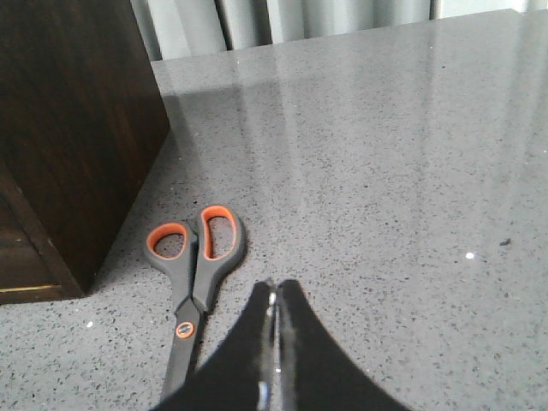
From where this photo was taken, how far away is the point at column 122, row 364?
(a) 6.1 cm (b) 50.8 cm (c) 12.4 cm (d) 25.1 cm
d
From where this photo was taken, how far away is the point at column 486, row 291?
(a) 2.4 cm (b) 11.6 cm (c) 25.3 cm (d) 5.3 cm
c
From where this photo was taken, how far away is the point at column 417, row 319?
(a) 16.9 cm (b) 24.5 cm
b
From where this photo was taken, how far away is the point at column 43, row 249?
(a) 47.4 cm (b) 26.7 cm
b
